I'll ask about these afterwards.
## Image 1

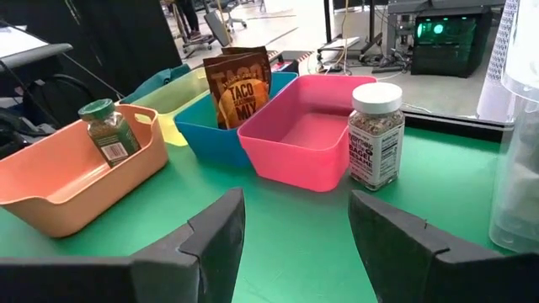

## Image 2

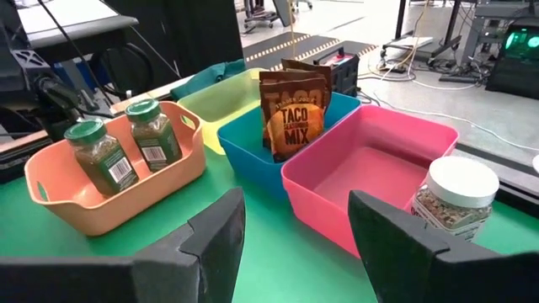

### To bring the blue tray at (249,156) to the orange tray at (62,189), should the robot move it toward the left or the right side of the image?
Left

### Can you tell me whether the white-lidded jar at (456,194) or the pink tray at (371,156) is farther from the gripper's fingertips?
The pink tray

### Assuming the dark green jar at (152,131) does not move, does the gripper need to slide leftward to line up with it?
Yep

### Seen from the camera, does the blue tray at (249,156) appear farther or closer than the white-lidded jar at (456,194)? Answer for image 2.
Farther

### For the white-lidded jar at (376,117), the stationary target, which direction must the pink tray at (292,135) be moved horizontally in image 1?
Right

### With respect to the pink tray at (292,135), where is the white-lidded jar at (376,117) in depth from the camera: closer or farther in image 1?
Closer

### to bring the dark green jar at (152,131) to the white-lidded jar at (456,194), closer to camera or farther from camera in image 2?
Closer

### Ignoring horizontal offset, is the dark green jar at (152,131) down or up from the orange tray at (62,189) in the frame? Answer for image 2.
Up

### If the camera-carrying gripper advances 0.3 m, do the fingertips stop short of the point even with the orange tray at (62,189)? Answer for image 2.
Nope

